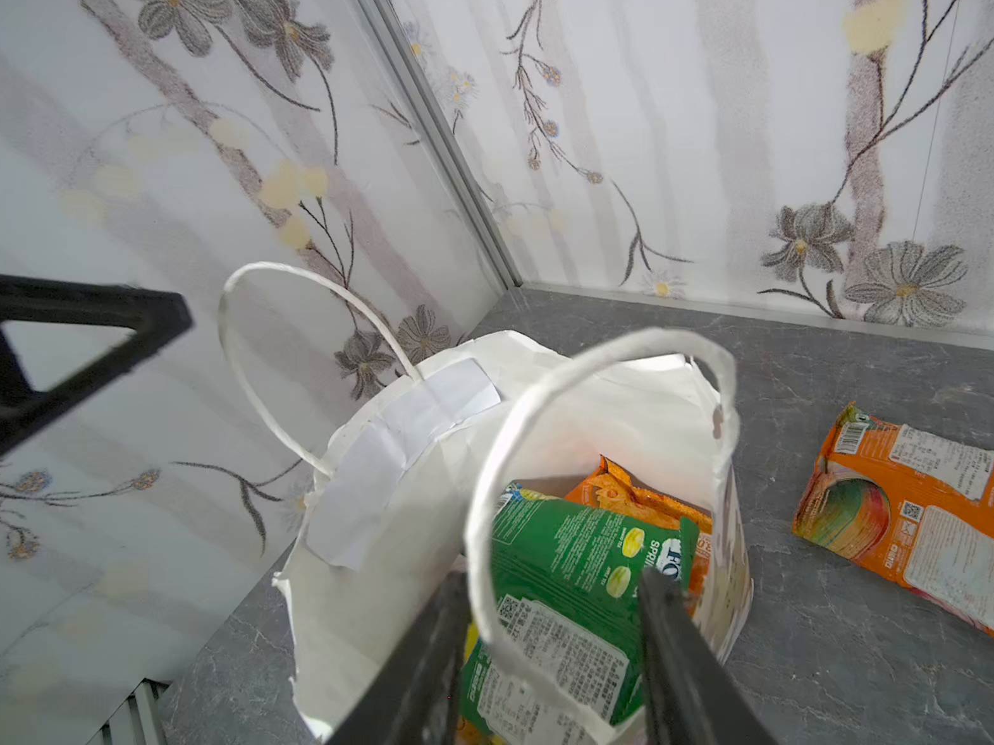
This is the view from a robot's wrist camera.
Figure out whether the green packet located at 572,553 lies left or right of the hand.
=> right
Is the orange snack packet located at 956,519 left or right of the robot hand?
=> right
How far should the end effector advance along its axis to be level with the orange snack packet located at 956,519? Give it in meters.
=> 0.160 m
How far must the jaws travel forward to reach the level of the green packet located at 572,553? Give it in meters.
=> 0.119 m
